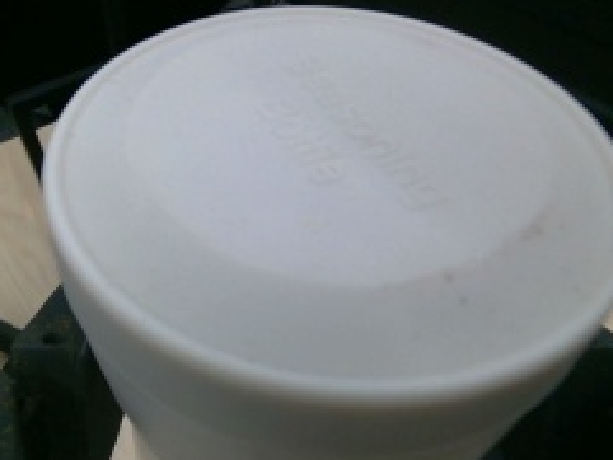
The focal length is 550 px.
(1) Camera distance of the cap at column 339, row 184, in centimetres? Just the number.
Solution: 5.6
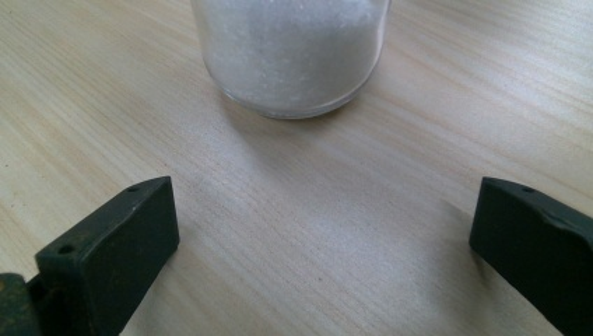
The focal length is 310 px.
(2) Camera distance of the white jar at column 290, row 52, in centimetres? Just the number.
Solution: 10.7
